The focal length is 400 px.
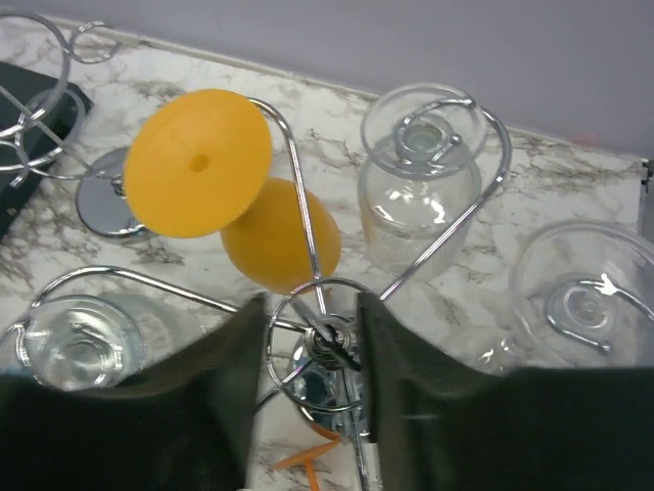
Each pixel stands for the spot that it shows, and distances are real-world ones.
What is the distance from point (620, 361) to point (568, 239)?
15.4 cm

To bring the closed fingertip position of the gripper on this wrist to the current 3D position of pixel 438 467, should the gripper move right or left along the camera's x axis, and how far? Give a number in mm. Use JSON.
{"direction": "right", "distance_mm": 20}

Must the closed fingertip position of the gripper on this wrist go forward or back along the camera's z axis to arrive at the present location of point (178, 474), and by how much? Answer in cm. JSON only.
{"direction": "back", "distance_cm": 8.4}

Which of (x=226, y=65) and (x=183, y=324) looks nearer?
(x=183, y=324)

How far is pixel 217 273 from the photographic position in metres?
0.521

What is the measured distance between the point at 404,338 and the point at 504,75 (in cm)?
52.3

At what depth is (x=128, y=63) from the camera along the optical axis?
2.131ft

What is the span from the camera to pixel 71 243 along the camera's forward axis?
1.782ft

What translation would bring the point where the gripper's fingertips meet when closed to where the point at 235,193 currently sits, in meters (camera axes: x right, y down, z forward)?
(-0.036, -0.044, 0.029)

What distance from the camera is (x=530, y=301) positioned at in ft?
1.587

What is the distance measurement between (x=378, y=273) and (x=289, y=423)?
8.20 inches

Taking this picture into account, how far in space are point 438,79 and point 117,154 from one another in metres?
0.465

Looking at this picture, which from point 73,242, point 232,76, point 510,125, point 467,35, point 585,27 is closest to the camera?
point 585,27

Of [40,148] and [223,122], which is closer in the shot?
[223,122]

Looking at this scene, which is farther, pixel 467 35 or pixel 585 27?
pixel 467 35

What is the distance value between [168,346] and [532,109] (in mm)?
573

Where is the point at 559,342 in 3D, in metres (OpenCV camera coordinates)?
(0.269, 0.110, 0.465)

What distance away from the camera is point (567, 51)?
454mm

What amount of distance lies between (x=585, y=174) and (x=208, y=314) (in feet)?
1.777

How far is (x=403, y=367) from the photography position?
0.079m

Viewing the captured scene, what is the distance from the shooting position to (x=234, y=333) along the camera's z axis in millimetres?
102

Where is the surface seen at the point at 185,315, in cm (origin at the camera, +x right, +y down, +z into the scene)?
(-18.2, 8.4, 50.4)

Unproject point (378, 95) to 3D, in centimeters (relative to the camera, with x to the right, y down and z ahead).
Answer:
(7.4, -23.4, 61.2)

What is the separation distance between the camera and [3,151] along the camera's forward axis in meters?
0.544

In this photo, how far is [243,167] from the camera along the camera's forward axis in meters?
0.181

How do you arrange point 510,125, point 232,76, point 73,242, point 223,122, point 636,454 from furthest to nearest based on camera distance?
point 232,76, point 510,125, point 73,242, point 223,122, point 636,454

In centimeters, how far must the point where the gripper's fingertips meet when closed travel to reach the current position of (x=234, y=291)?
38.3
